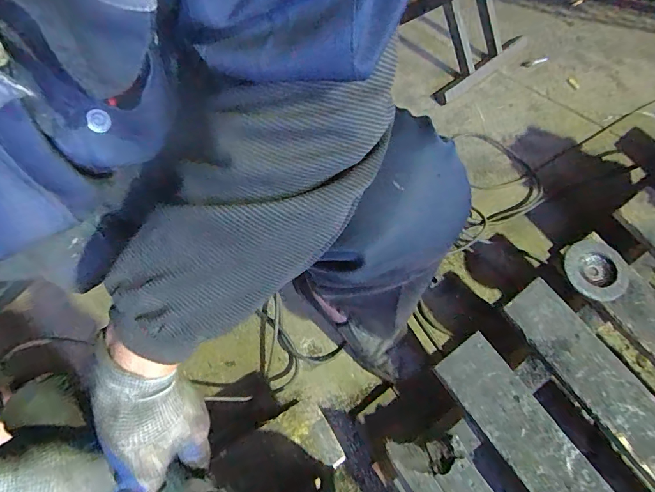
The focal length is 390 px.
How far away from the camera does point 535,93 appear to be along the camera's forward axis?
91.4 centimetres

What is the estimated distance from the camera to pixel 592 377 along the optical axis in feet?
1.821

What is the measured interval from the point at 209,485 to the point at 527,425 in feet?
1.392

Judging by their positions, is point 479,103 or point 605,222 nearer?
point 605,222

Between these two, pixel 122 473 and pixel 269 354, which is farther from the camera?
pixel 269 354

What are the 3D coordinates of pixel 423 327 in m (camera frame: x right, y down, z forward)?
(0.171, 0.145, 0.697)

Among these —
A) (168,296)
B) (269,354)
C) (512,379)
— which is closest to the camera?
(168,296)

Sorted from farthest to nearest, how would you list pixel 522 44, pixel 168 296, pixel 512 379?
pixel 522 44 > pixel 512 379 > pixel 168 296

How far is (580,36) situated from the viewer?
103.4 cm

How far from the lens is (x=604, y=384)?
55.2 cm

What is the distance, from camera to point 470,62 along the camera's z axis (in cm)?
88.4

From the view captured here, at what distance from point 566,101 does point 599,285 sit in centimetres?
50.2

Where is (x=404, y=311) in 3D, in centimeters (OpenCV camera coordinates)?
(9.1, 7.8, 46.6)

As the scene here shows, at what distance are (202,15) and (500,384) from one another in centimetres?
56.0

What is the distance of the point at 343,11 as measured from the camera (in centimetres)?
15.5

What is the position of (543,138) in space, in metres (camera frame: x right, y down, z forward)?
(0.461, -0.228, 0.837)

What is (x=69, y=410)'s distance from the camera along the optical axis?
0.327 meters

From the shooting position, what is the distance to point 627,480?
0.629 m

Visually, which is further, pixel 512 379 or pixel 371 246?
pixel 512 379

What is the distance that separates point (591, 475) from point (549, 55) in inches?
36.17

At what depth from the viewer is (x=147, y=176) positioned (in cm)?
32.7

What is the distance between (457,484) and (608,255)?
0.411m

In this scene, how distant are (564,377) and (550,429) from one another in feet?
0.247
